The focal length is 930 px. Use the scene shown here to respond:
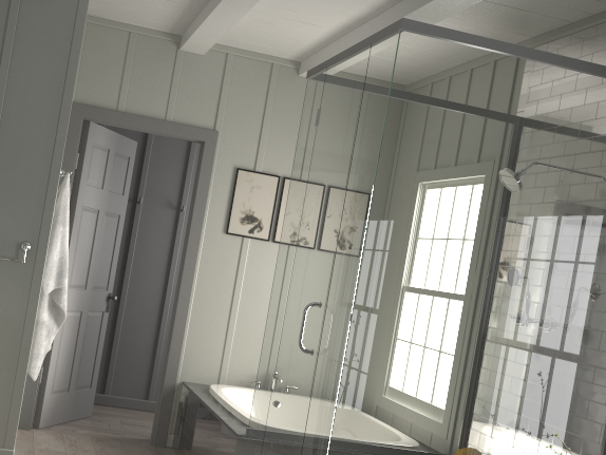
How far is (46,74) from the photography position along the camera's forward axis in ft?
16.7

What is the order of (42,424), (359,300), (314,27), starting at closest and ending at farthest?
(359,300), (314,27), (42,424)

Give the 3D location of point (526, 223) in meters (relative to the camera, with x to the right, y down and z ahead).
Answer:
(0.89, -0.01, 3.85)

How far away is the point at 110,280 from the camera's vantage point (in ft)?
22.5

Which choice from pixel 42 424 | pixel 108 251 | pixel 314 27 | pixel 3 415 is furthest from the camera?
pixel 108 251

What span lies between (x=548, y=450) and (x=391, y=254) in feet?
3.47

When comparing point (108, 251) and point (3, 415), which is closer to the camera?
point (3, 415)

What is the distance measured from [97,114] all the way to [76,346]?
164 centimetres

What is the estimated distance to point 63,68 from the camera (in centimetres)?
511

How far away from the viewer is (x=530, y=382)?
3854mm

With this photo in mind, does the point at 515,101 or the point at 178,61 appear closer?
the point at 515,101

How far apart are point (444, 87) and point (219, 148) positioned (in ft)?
9.50

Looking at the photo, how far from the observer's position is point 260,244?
649cm

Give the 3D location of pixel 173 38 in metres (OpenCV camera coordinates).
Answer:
(-0.87, -1.27, 6.31)

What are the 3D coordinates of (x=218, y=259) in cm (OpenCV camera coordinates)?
(-59, 22, 641)

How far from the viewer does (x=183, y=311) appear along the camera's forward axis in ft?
20.7

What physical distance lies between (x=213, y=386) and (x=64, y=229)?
1.55m

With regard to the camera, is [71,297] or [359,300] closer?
[359,300]

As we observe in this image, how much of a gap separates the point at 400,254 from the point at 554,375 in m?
0.84

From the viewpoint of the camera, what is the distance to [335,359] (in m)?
3.71

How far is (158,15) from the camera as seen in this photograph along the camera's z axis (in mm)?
5885

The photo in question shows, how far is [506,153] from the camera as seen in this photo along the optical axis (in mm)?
3819

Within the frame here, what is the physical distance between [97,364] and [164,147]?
6.20 ft
